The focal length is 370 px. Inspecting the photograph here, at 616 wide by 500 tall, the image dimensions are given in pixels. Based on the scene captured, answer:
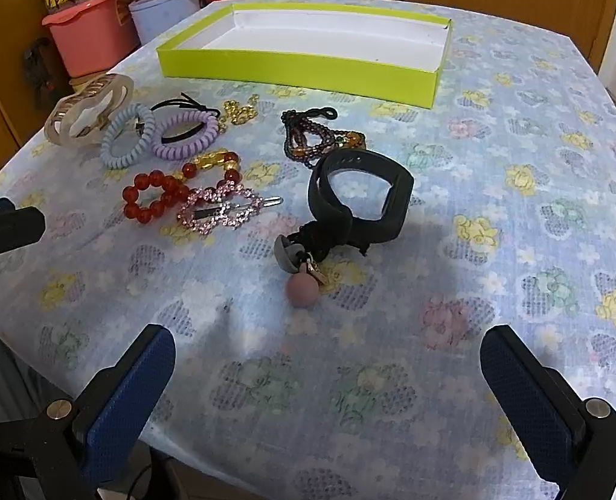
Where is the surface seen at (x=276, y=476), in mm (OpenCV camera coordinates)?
(-13, 88, 125)

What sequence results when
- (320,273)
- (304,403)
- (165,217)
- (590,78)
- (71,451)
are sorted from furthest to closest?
(590,78) → (165,217) → (320,273) → (304,403) → (71,451)

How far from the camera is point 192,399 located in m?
0.146

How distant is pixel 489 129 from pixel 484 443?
0.720 feet

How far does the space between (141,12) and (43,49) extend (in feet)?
0.971

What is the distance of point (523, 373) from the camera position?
7.6cm

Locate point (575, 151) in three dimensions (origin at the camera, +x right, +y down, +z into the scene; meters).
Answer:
(0.209, -0.074, 0.228)

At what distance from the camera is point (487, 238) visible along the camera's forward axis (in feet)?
0.615

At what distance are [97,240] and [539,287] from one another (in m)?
0.257

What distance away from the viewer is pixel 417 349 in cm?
15.5

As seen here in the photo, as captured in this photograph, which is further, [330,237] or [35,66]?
[35,66]

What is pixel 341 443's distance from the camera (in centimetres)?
13.2

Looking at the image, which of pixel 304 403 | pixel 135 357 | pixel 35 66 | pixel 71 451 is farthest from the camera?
pixel 35 66

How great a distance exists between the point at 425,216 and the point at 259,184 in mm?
101

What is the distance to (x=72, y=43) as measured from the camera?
0.719 m

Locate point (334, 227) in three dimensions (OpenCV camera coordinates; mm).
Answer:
(13, -11, 177)

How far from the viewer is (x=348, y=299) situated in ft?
0.571

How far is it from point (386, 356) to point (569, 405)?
9.7cm

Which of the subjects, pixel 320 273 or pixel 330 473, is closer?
pixel 330 473

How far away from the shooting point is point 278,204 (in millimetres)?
214

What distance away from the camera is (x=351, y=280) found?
0.180m

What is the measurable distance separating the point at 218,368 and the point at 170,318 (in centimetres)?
3.8
